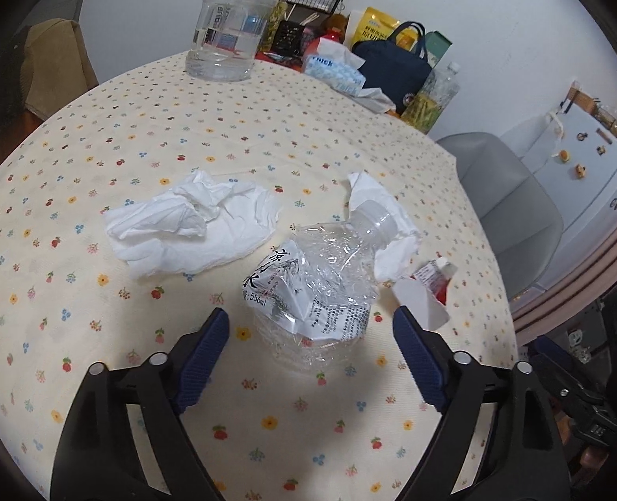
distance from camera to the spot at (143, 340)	9.5 cm
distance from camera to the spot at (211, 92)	25.9 cm
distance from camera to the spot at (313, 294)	12.7 cm
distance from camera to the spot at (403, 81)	49.2 cm
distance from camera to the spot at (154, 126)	18.3 cm
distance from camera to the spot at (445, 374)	6.3 cm
